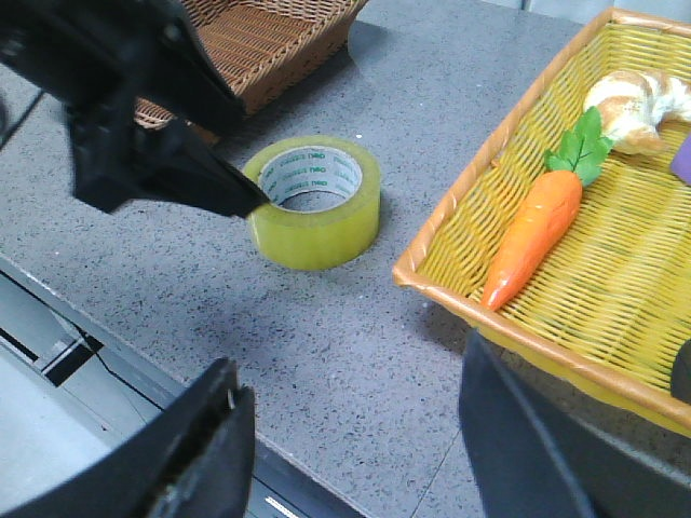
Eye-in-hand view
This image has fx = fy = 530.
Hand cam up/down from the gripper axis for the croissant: Up
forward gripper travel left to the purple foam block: 33.9 centimetres
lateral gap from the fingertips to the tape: Left by 3.5 centimetres
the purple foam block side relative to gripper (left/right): Right
